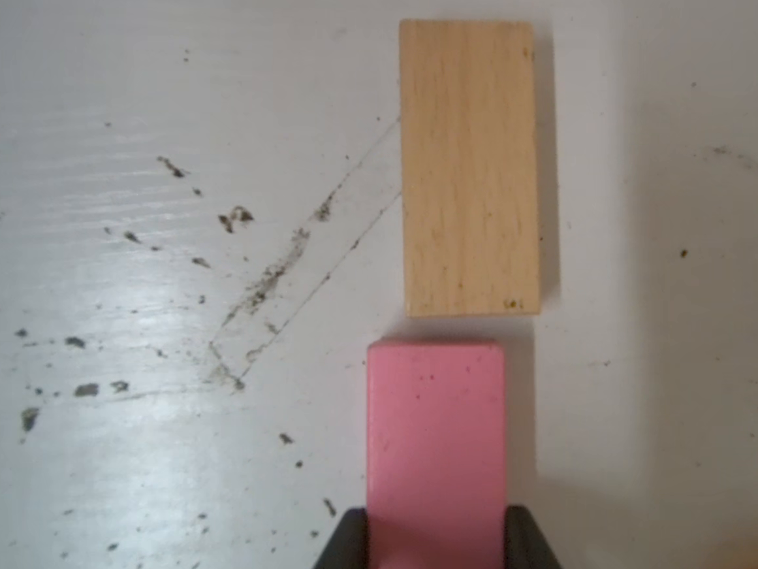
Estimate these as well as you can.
the placed wood block at x=471, y=168 width ... 2.9cm
est. distance the light pink block at x=434, y=445 to the placed wood block at x=471, y=168 ... 5.4cm
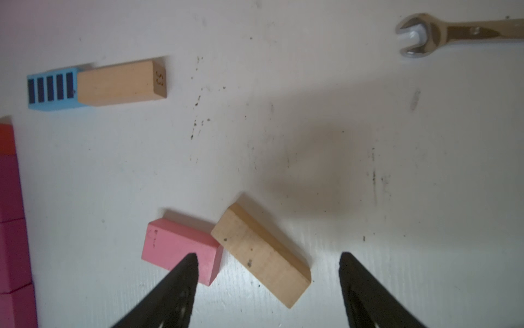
est. distance the plain wood block at x=260, y=255 to the wrench at x=453, y=33 ... 19.5cm
